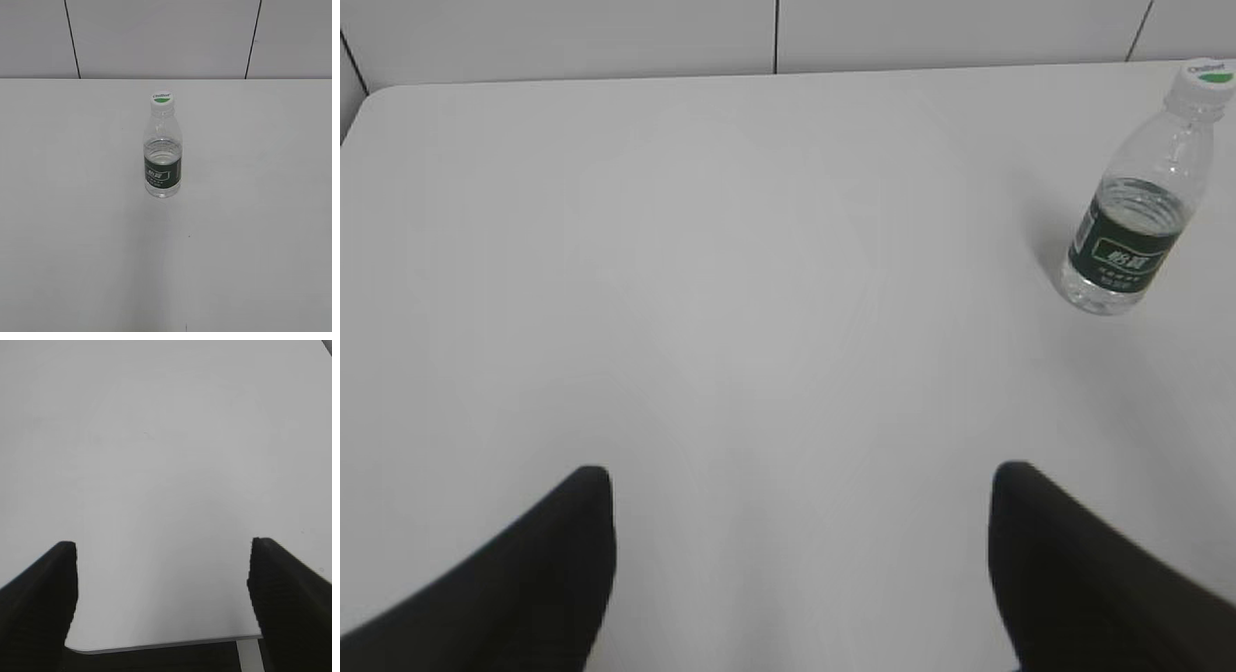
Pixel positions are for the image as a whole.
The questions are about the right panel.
**Question:** If I want the fingers aimed exactly at the cap near (x=1209, y=74), how do I shift them without going forward?
[1] 23.9 cm to the right, then 6.1 cm down
[2] 23.9 cm to the left, then 6.1 cm up
[3] 23.9 cm to the left, then 6.1 cm down
[4] 23.9 cm to the right, then 6.1 cm up
**Answer:** 4

**Question:** From the tips of the fingers, how far forward along the approach axis is the cap near (x=1209, y=74)?
[1] 67.8 cm
[2] 15.8 cm
[3] 7.7 cm
[4] 32.8 cm
**Answer:** 4

**Question:** How far away along the pointing direction is the bottle near (x=1132, y=222) from the gripper fingertips?
[1] 49.0 cm
[2] 33.6 cm
**Answer:** 2

**Question:** How far sideways must you move the gripper to be aligned with the bottle near (x=1132, y=222)?
[1] 21.5 cm to the right
[2] 21.5 cm to the left
**Answer:** 1

